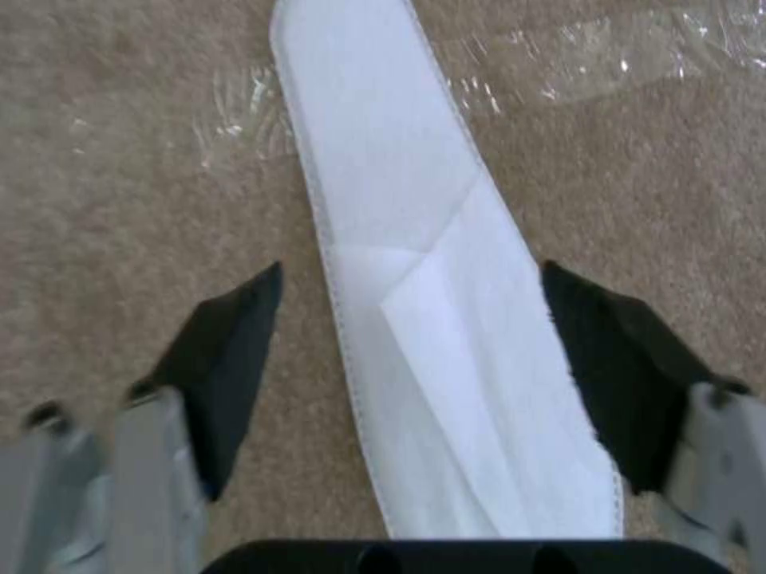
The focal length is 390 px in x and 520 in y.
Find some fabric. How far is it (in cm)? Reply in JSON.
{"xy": [479, 447], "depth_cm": 17.3}
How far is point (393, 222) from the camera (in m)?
0.19
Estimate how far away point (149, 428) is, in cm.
7.1
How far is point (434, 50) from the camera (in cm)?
22.0
